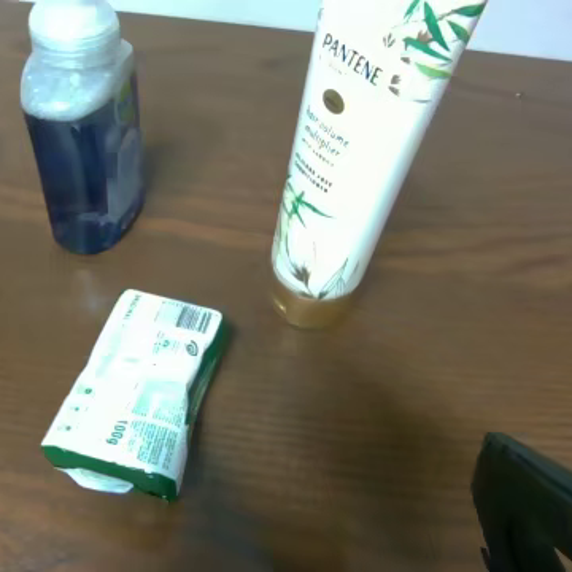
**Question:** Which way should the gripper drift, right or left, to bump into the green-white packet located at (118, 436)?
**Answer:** Left.

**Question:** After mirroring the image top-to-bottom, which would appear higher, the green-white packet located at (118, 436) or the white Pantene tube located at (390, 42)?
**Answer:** The green-white packet.

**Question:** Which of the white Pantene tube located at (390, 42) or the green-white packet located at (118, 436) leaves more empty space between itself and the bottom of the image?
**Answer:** The white Pantene tube.

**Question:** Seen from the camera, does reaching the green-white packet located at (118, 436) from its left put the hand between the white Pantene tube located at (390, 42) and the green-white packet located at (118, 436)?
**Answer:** No.

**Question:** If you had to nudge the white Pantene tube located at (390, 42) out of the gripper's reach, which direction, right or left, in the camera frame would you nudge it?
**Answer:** Right.

